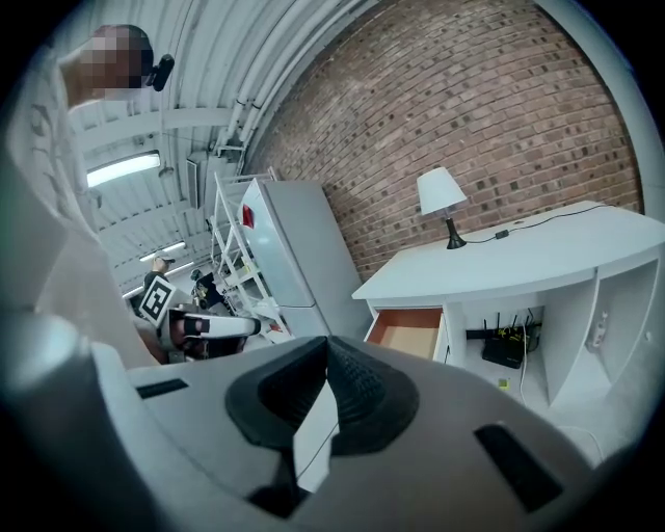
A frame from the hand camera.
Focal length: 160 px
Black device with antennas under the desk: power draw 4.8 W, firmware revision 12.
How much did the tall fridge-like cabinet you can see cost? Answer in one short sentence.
I can't tell its price from the photo.
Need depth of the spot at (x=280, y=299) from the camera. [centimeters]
117.6 cm
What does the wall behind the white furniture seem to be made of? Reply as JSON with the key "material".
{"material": "brick"}
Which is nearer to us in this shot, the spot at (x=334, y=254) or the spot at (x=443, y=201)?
The spot at (x=443, y=201)
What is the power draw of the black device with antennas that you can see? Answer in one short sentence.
Its power draw is 4.8 W.
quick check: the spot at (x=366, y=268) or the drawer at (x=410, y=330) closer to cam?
The drawer at (x=410, y=330)
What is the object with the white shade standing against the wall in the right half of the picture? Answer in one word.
Lamp
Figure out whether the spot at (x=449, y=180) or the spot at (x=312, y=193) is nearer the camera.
The spot at (x=449, y=180)
